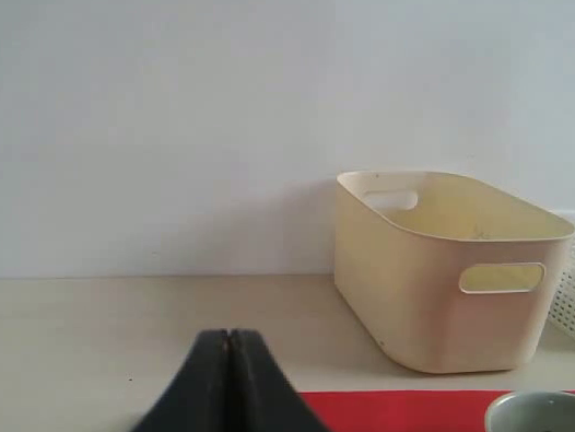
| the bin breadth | 0.241 metres |
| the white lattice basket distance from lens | 0.583 metres |
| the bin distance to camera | 0.462 metres |
